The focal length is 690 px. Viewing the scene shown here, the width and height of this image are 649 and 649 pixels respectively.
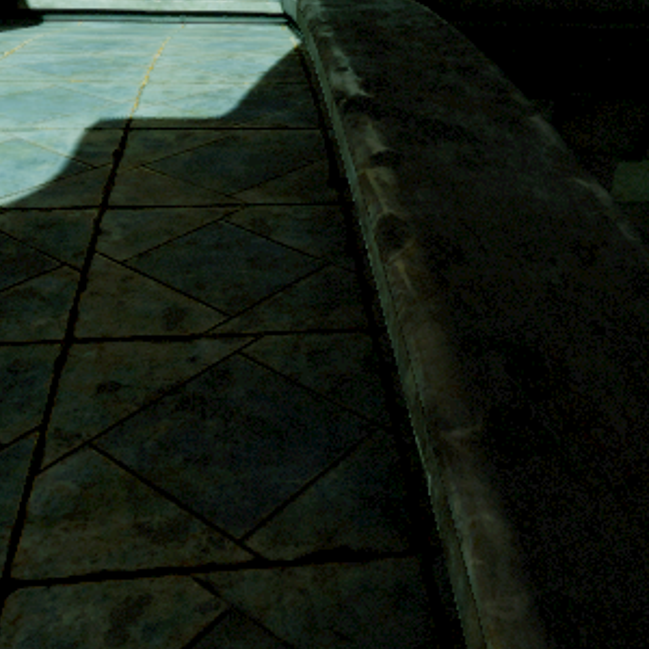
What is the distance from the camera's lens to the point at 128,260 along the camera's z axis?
238cm

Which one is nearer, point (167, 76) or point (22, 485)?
point (22, 485)

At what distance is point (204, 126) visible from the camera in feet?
11.0

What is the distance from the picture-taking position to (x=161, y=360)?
200 centimetres

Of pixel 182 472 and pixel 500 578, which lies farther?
pixel 182 472

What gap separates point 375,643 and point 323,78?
8.51 feet

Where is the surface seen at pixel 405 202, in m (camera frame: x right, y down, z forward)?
(0.25, -0.36, 2.09)

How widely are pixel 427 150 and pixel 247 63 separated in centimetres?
238

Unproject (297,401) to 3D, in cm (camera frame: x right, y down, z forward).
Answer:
(-7, 21, 189)

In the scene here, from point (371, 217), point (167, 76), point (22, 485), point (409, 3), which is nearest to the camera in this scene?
point (22, 485)

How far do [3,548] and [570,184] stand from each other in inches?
74.7

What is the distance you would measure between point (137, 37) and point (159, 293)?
3688 millimetres

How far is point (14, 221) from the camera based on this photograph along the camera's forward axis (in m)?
2.56

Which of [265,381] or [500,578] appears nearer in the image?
[500,578]

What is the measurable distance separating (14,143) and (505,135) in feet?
6.83

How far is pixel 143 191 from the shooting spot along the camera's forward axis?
2767 millimetres

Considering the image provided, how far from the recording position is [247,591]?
1467mm

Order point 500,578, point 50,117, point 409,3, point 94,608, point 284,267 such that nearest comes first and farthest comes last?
1. point 500,578
2. point 94,608
3. point 284,267
4. point 50,117
5. point 409,3

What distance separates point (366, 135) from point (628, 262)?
1.03 m

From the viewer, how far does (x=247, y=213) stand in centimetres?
266

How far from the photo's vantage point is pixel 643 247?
6.37ft

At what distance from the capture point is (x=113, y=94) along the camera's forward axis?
12.2 ft

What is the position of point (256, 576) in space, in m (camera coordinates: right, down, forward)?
(-0.15, 0.55, 1.49)
